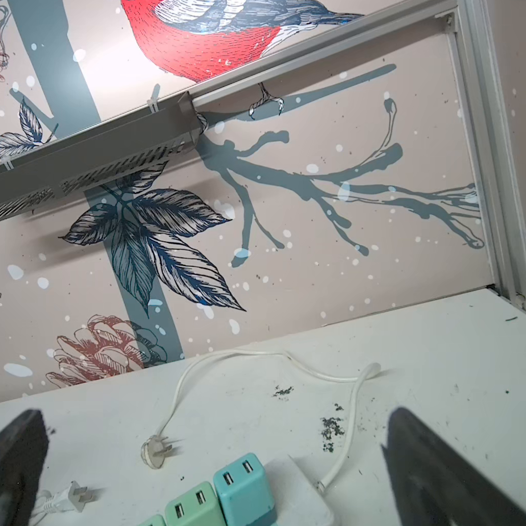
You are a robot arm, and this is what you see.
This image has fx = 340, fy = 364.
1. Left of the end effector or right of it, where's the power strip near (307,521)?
For the power strip near (307,521), it's right.
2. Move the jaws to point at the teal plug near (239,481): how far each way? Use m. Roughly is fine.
0.02 m to the right and 0.21 m down, then it's aligned.
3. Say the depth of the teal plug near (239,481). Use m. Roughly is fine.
About 0.27 m from the camera.
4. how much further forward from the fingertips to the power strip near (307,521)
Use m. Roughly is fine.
0.09 m ahead.
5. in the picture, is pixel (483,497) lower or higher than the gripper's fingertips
In the picture, pixel (483,497) appears lower than the gripper's fingertips.
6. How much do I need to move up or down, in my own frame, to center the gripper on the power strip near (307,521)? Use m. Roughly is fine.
0.24 m down relative to the gripper axis.
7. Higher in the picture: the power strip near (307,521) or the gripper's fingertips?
The gripper's fingertips are higher in the picture.
